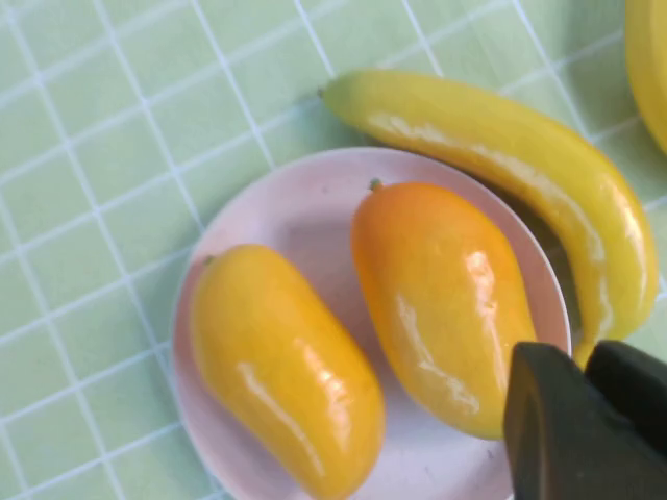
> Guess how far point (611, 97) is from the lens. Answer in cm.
Around 29.5 centimetres.
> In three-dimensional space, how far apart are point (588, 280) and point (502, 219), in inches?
Around 1.7 inches.
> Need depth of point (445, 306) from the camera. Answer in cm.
Around 24.4 centimetres.
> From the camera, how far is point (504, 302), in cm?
Around 24.7 centimetres.
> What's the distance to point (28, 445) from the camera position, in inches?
Around 13.1 inches.
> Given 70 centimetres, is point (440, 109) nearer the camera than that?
Yep.
